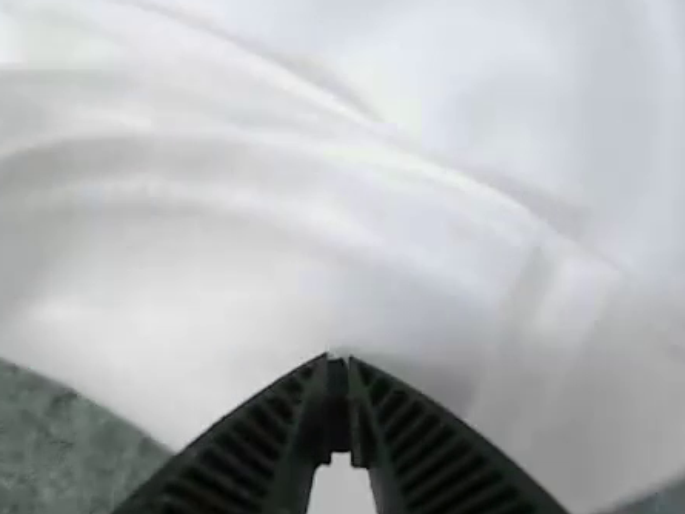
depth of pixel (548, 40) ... 11.9 cm
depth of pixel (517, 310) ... 13.6 cm
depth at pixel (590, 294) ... 13.4 cm
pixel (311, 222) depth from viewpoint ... 13.5 cm
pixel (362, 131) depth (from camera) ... 12.7 cm
